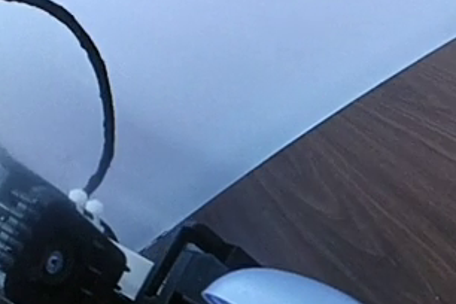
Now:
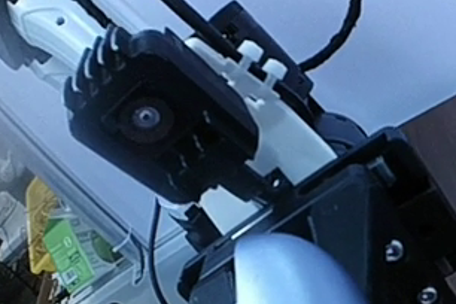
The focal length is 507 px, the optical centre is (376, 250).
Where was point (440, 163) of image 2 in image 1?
[243, 242]
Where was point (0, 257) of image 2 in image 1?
out of view
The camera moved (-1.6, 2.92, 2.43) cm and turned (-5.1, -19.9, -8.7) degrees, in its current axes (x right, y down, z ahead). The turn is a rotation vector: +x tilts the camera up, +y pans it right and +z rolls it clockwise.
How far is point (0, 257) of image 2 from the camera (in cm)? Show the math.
In image 1: out of view, so can't triangulate
Depth ~ 109.4 cm
